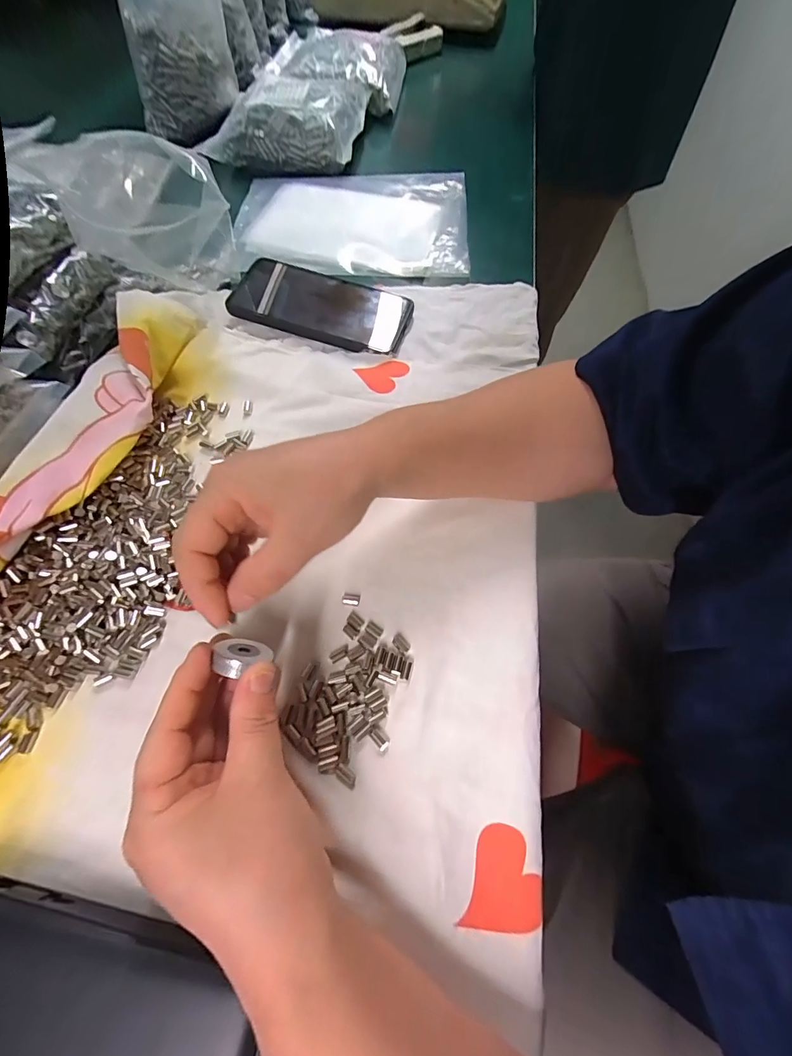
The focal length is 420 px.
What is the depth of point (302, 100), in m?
0.54
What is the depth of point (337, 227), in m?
0.46
